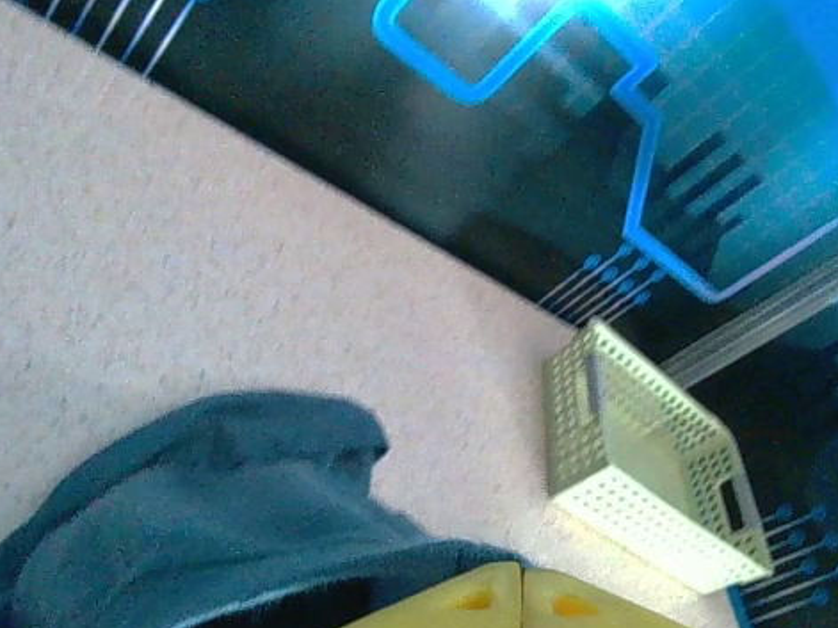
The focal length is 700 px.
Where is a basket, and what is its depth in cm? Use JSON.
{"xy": [644, 465], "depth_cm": 85.1}
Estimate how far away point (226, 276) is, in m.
0.510
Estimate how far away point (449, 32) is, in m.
0.597
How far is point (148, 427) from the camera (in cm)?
38.6
